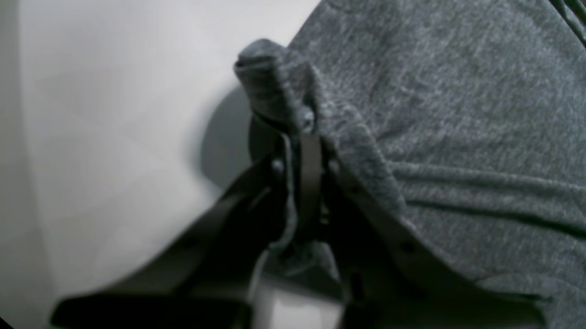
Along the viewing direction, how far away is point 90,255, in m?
I'd estimate 0.121 metres.
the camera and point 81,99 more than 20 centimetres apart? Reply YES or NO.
NO
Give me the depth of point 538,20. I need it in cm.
Looks like 19.6 centimetres.
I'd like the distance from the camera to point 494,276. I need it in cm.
Point 494,276 sits about 16.4 centimetres away.
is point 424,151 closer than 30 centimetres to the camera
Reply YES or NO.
YES
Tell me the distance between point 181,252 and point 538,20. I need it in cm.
They're about 29.6 centimetres apart.
